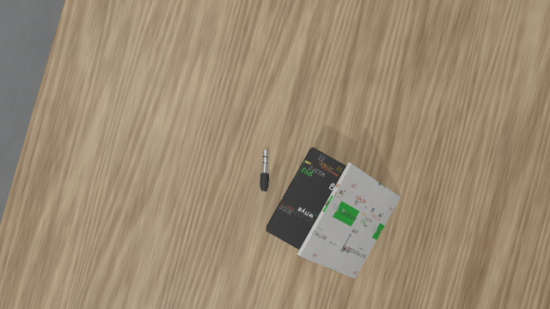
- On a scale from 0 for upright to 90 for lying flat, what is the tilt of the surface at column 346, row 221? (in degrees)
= 44
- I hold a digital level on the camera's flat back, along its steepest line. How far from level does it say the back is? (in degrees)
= 1
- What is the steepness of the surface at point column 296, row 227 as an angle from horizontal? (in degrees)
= 0
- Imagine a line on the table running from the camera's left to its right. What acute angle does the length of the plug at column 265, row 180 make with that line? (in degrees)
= 87
